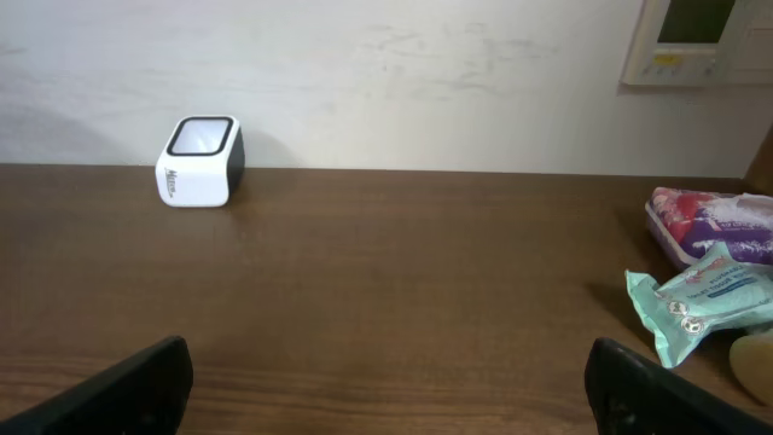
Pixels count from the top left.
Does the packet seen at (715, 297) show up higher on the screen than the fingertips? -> yes
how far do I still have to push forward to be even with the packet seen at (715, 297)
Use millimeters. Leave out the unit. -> 180
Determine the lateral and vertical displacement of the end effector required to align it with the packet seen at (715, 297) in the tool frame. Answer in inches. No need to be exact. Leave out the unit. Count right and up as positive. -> (+10, -4)
